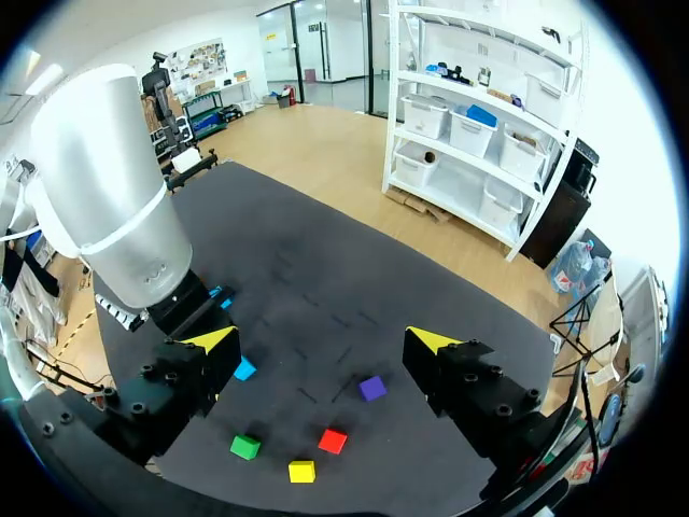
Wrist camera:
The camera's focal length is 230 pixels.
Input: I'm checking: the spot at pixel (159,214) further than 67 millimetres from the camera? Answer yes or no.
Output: Yes.
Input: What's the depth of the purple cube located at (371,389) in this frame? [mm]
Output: 268 millimetres.
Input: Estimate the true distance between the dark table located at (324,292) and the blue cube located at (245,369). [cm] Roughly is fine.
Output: 19 centimetres.
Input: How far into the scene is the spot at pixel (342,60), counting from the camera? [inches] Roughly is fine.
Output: 101 inches.
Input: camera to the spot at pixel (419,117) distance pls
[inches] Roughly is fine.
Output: 45 inches.
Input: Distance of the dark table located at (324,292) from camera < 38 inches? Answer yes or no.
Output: Yes.
